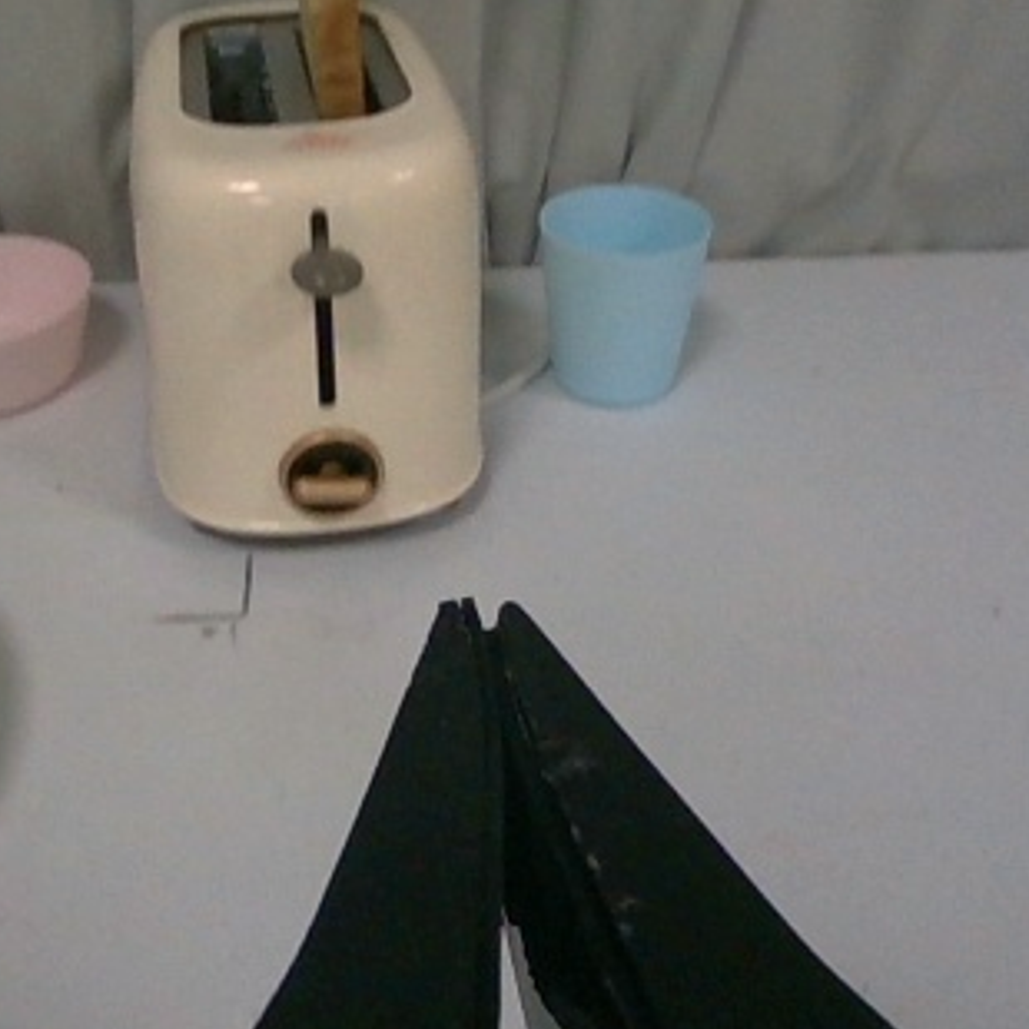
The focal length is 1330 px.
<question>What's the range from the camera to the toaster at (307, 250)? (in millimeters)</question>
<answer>About 450 millimeters.</answer>
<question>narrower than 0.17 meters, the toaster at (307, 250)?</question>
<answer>yes</answer>
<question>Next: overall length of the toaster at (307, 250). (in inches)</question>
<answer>7.8 inches, roughly.</answer>
